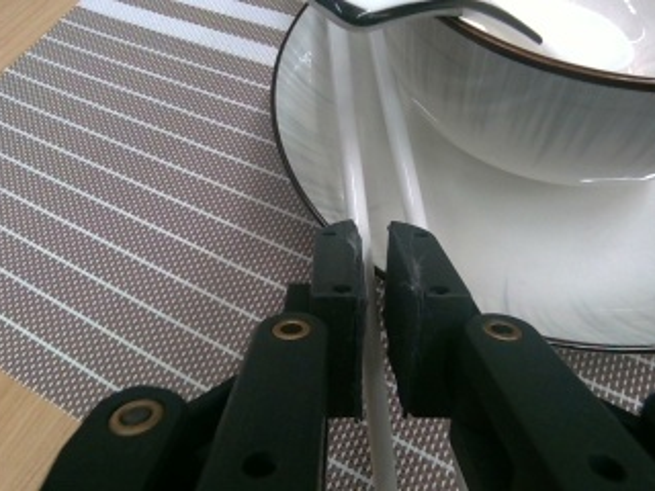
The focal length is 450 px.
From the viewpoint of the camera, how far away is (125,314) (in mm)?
146

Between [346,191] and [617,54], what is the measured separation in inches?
3.66

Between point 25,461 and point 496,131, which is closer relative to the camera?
point 496,131

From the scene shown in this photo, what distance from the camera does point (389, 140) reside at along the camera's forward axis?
0.483ft

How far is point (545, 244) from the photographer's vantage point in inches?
5.33

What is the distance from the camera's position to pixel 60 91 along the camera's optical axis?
0.199 metres

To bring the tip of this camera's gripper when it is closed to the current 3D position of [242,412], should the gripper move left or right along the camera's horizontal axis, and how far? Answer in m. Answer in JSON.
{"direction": "left", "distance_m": 0.021}

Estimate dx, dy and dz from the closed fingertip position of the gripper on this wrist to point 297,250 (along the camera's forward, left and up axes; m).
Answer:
(0.038, 0.020, 0.006)

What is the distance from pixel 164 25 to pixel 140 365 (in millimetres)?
164

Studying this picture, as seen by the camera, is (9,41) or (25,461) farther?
(9,41)

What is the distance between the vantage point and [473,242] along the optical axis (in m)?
0.137

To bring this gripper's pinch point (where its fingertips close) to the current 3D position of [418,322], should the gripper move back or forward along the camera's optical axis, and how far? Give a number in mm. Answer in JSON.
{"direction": "back", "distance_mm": 38}

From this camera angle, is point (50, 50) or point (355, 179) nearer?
point (355, 179)

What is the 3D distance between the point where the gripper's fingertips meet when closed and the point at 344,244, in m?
0.021

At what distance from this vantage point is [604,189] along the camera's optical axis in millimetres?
141

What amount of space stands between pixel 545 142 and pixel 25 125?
20.3cm

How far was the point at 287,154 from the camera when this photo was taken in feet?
0.427

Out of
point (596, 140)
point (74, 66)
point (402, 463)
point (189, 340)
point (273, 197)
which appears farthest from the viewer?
point (74, 66)

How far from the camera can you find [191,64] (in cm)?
19.9

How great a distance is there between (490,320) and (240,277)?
0.094 metres

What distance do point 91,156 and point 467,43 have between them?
6.02 inches

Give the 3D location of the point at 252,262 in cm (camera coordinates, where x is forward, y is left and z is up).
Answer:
(15.0, 2.5, -0.6)

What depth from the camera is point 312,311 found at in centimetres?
7.7

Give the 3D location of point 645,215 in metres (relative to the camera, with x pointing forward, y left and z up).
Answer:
(0.136, -0.098, 0.009)

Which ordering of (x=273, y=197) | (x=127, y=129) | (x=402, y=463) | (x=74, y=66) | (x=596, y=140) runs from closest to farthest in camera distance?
(x=596, y=140), (x=402, y=463), (x=273, y=197), (x=127, y=129), (x=74, y=66)

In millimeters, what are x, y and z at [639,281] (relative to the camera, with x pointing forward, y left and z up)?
(125, -89, -10)
